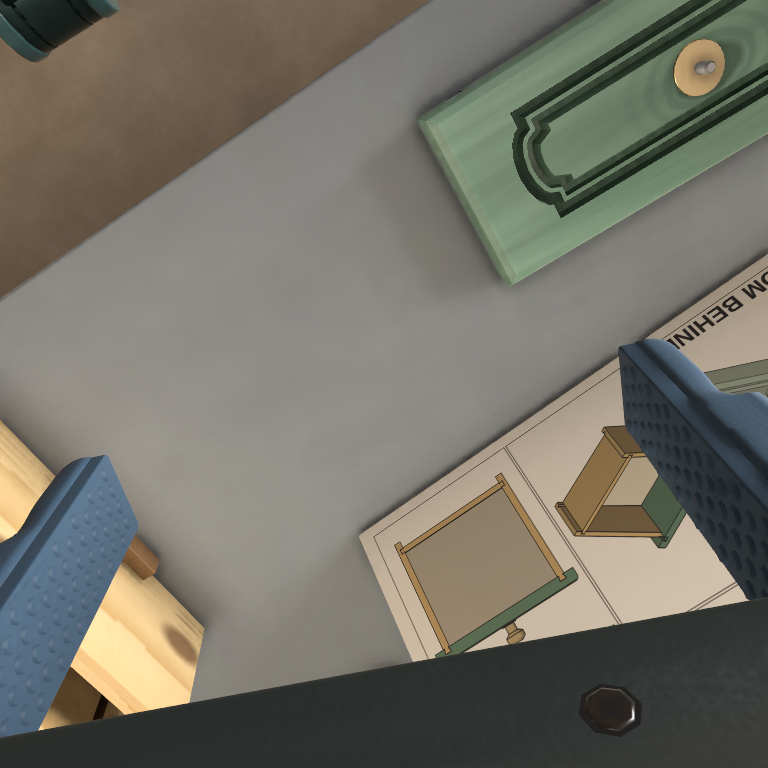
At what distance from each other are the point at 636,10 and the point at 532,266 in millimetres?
129

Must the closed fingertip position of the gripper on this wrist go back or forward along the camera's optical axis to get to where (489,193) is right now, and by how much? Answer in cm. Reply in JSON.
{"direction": "forward", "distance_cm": 20.4}

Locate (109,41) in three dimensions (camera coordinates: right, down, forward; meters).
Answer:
(-0.411, -0.513, 1.042)

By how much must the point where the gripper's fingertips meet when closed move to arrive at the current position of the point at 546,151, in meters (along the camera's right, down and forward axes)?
(0.086, -0.130, 0.199)

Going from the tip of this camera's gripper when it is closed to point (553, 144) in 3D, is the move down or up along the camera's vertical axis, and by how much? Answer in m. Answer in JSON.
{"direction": "up", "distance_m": 0.133}

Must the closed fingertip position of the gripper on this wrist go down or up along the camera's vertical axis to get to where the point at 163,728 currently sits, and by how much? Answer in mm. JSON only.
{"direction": "down", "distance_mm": 19}

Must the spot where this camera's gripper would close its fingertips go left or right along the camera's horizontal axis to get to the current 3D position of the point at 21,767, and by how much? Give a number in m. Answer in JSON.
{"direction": "left", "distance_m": 0.029}

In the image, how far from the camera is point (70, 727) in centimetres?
6.6

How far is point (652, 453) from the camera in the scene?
0.438 ft

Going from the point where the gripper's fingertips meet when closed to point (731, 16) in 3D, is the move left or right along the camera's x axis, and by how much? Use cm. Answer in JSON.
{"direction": "right", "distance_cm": 17.1}

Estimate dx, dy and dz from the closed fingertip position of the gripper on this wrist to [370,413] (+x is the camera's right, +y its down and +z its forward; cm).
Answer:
(-0.4, 0.6, 26.7)

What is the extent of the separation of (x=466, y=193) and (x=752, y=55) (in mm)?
154

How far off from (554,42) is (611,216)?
91 millimetres

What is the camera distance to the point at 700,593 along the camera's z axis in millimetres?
338

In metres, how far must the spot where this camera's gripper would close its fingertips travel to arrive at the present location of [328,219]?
0.244

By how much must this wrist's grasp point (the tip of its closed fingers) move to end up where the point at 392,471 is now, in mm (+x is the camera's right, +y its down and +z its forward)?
(9, 43, 283)

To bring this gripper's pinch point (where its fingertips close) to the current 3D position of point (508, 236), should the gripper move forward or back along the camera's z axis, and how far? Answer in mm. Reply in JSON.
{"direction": "forward", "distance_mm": 213}

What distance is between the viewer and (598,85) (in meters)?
0.346

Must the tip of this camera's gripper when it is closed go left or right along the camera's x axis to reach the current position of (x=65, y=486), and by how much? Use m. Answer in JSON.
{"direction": "left", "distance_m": 0.060}

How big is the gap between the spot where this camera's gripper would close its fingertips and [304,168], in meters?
0.247
